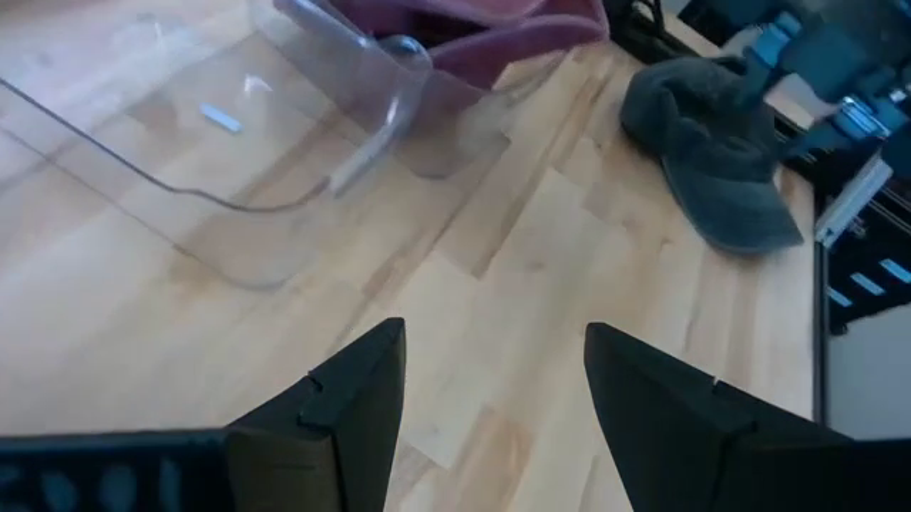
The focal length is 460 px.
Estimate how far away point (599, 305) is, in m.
0.38
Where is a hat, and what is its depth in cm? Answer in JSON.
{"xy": [709, 141], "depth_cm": 46.8}
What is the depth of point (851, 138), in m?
0.30
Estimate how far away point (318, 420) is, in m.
0.06
